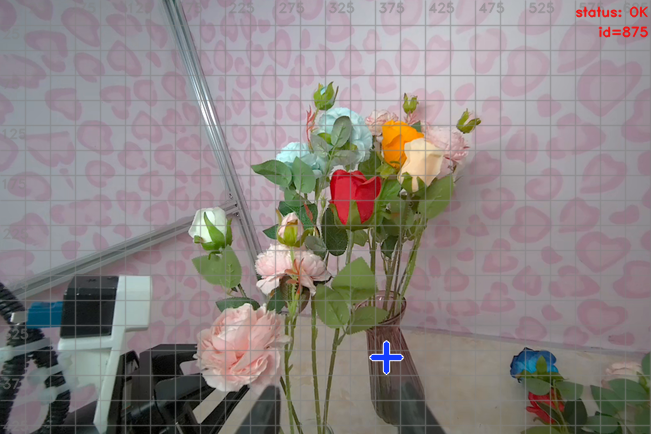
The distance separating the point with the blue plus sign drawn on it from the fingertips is 41 centimetres.
